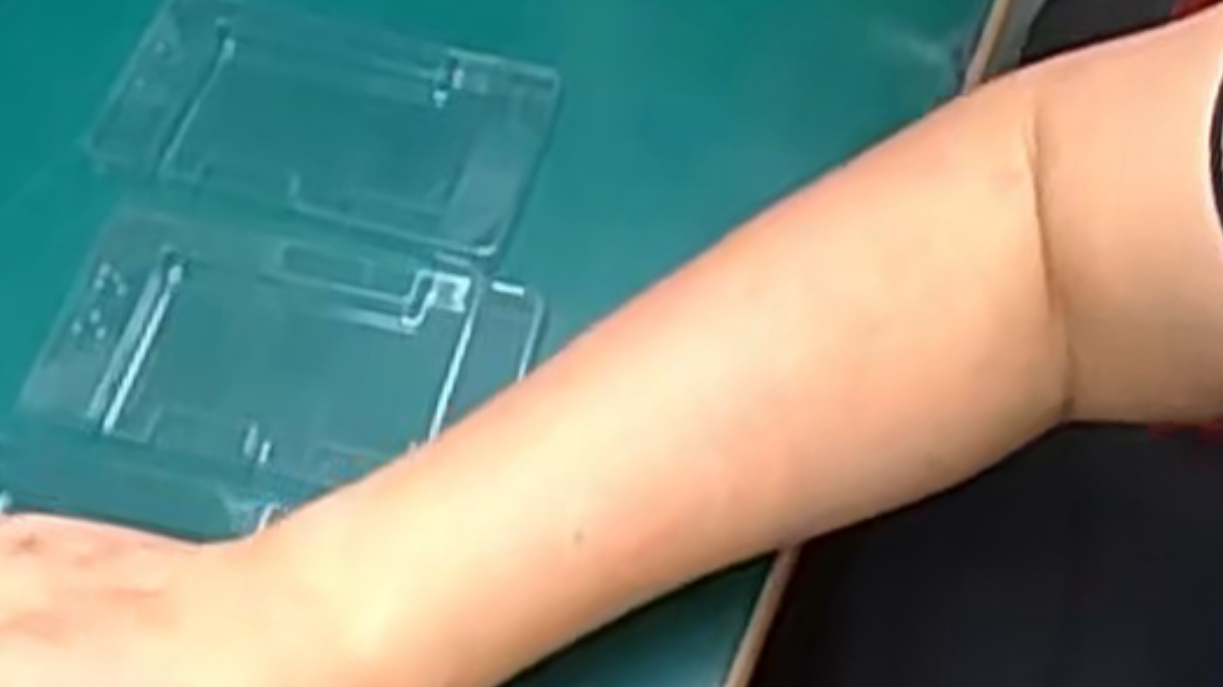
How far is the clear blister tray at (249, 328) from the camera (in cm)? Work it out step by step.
Opposite edges: (86, 267), (520, 375)
True span: about 12.4 cm
Apparent span = sqrt((520 - 86)^2 + (375 - 267)^2) = 447 px
Focal length: about 1810 px
Distance from the camera = focal length * true span / apparent span = 1810 * 12.4 / 447 = 50.2 cm
